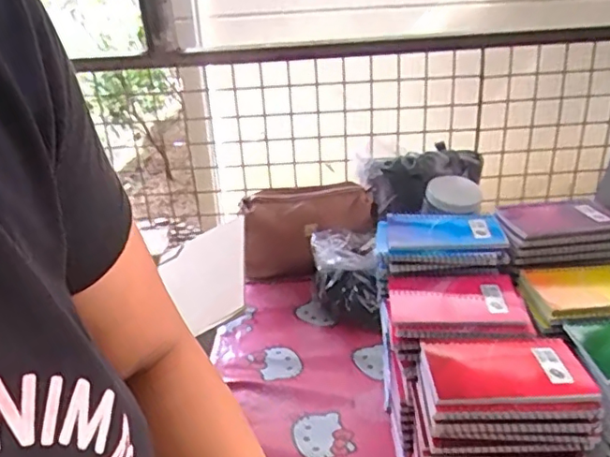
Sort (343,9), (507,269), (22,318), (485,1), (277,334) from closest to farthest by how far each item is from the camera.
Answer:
(22,318) → (507,269) → (277,334) → (485,1) → (343,9)

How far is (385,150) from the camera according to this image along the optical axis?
3.788 ft

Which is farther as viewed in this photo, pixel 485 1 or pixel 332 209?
pixel 485 1

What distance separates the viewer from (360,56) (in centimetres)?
108.9

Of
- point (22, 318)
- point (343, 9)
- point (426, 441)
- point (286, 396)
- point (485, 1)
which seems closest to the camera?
point (22, 318)

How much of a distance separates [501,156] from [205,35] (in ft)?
4.925

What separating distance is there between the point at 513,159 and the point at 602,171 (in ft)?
0.642

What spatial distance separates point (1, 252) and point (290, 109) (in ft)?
3.179

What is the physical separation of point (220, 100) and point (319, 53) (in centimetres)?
21.5

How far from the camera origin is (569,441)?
455 mm

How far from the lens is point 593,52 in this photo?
3.446ft

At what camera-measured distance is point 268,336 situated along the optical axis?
91.3 centimetres

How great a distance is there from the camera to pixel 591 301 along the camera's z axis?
23.52 inches

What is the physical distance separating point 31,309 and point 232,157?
96.9 centimetres

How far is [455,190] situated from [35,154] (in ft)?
2.859

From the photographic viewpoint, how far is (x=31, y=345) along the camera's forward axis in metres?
0.208

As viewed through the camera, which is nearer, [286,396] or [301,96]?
[286,396]

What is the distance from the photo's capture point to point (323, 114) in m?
1.135

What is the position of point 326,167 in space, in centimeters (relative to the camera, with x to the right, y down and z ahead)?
(4.5, -12.8, 117.6)

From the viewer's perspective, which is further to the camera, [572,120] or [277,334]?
[572,120]

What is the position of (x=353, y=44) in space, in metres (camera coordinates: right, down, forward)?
(0.097, -0.368, 1.128)

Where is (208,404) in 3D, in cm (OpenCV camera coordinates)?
(-6.2, 11.3, 36.3)

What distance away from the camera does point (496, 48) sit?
107.8 centimetres
